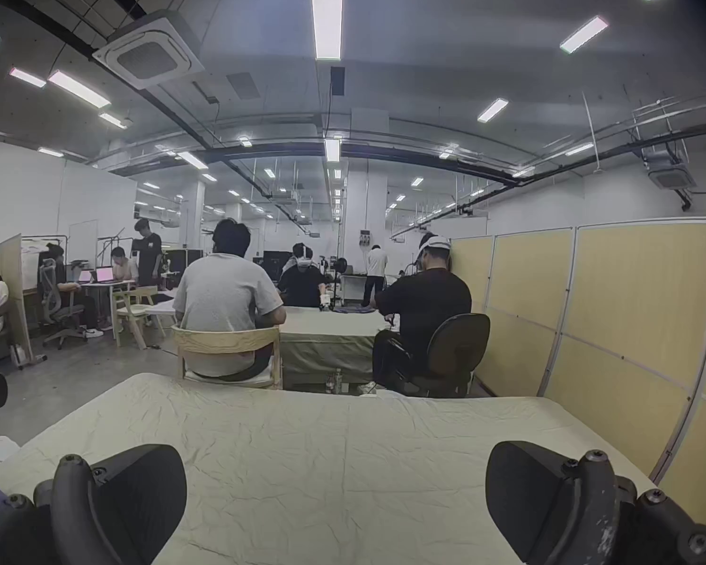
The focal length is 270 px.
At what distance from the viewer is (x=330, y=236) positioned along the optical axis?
25.119ft

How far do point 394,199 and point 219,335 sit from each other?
24.758 feet

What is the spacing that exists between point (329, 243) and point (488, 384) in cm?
610.9

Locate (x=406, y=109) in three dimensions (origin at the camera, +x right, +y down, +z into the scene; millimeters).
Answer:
(1419, -4573, 6120)

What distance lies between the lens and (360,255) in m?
6.520

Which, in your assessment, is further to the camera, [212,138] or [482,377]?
[212,138]

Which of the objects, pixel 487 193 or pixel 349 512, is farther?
pixel 487 193

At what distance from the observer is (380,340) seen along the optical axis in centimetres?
182.8

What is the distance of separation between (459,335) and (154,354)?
2921 mm

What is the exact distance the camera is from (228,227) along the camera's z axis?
1296 mm

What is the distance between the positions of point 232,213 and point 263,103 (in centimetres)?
343.9

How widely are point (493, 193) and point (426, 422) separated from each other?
27.569 feet

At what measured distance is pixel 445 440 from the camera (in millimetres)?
726

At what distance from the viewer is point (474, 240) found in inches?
104.68

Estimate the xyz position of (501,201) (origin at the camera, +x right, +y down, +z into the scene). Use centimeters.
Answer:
(505.4, -288.3, 813.4)

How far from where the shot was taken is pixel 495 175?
6046 millimetres

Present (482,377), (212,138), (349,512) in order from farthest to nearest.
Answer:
1. (212,138)
2. (482,377)
3. (349,512)

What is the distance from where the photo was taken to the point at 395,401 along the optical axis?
1.000 meters

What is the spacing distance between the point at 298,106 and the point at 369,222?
3644mm

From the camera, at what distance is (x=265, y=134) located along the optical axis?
5973 millimetres

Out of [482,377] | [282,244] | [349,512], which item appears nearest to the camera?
[349,512]

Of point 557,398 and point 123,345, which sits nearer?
point 557,398

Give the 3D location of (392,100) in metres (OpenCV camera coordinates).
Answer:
(1.019, -4.591, 5.762)
